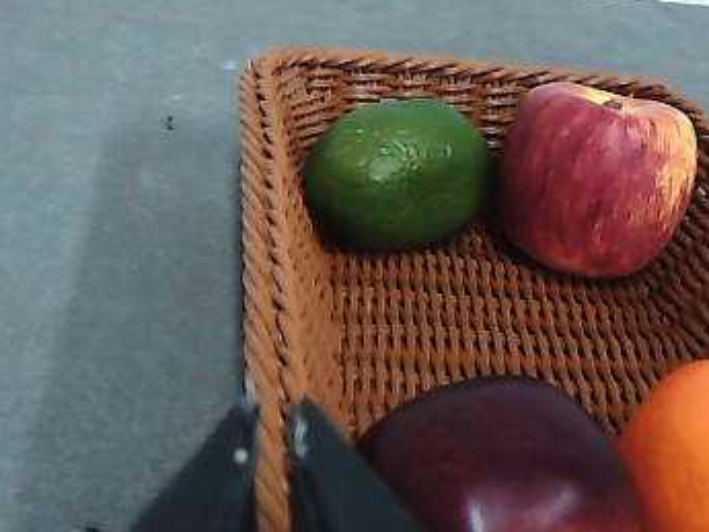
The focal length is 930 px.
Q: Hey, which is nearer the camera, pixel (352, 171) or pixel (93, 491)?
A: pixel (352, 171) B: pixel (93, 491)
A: B
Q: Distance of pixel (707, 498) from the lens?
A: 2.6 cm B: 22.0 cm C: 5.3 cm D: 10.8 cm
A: B
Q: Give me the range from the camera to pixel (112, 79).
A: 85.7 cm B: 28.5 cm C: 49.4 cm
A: C
